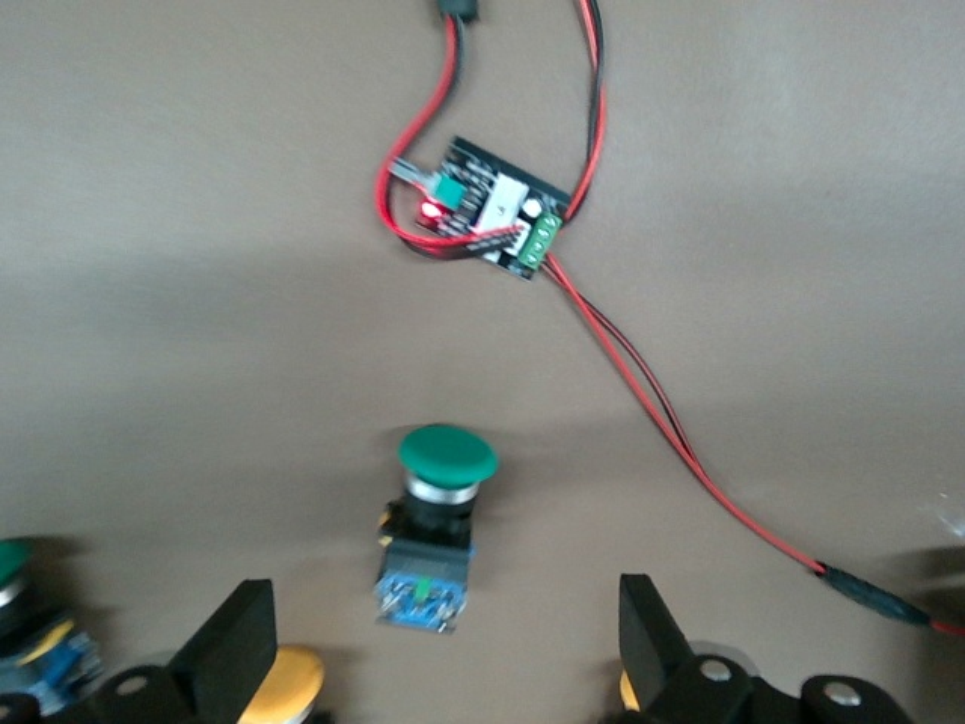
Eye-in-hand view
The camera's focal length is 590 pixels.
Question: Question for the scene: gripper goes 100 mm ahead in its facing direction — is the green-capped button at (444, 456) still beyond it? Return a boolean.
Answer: False

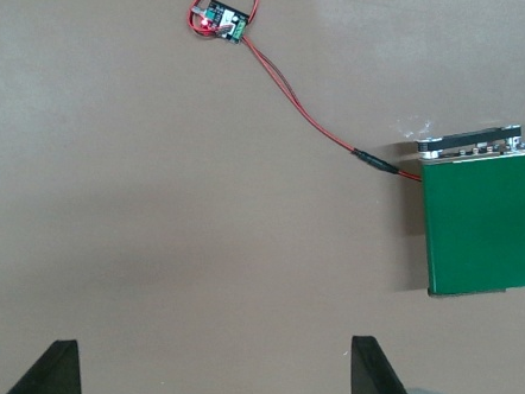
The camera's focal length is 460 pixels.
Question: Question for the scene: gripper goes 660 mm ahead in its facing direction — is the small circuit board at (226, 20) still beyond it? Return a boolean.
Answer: False

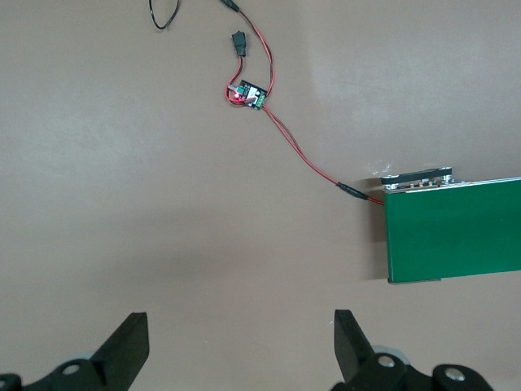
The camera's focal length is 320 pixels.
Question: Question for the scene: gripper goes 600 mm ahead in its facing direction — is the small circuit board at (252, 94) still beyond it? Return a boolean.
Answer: False

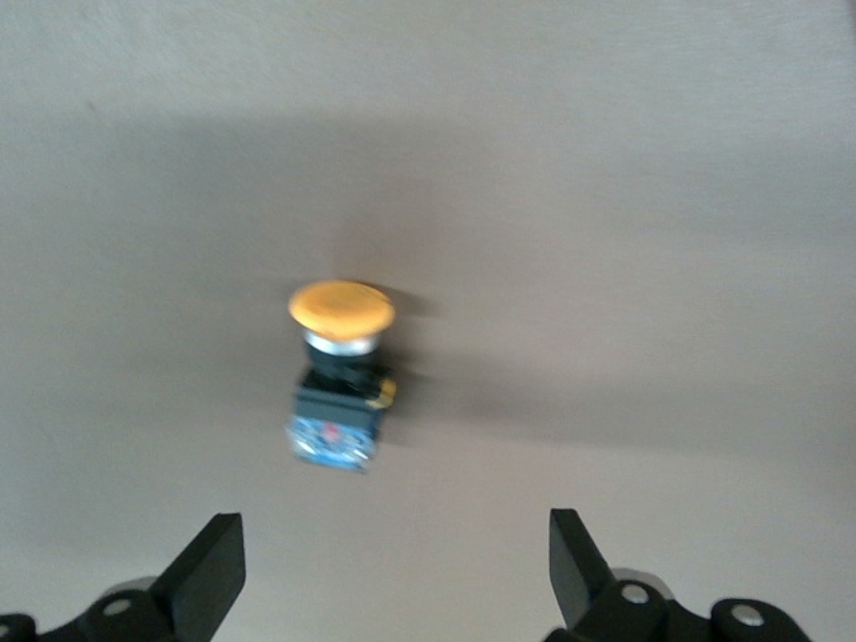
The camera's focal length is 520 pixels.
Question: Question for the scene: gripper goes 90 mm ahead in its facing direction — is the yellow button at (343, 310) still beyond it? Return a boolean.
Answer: False

